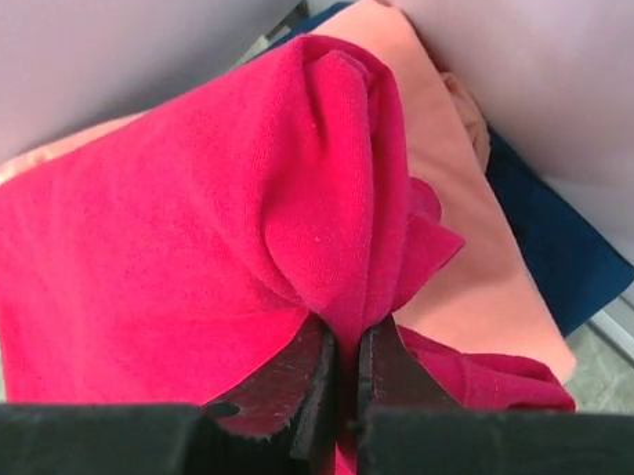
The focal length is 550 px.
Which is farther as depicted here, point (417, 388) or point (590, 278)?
point (590, 278)

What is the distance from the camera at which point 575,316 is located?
275 millimetres

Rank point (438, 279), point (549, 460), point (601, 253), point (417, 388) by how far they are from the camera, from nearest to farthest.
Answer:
point (549, 460), point (417, 388), point (438, 279), point (601, 253)

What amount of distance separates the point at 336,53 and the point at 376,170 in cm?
3.2

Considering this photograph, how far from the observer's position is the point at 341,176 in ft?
0.41

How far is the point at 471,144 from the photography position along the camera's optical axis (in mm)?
260

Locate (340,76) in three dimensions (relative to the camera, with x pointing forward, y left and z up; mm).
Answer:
(130, -6, 38)

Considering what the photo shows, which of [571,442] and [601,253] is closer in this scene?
[571,442]

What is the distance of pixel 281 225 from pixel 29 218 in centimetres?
13.5

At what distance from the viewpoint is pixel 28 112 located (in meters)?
0.26

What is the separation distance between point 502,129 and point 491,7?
0.09 meters

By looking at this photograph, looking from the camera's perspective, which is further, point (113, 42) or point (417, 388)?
point (113, 42)

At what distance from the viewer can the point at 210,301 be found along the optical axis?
160mm

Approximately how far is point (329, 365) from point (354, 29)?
0.19 meters

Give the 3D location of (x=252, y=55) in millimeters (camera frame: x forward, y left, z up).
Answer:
(336, 39, 110)

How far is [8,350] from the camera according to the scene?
254 millimetres

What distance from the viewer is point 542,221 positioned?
0.28m

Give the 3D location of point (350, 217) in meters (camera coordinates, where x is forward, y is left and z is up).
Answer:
(0.121, -0.008, 0.004)

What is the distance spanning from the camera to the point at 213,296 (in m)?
0.16

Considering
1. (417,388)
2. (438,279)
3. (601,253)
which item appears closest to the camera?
(417,388)

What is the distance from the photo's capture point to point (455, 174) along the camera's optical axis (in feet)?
0.79

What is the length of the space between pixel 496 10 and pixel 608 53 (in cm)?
4.4

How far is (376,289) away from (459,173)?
0.443 feet
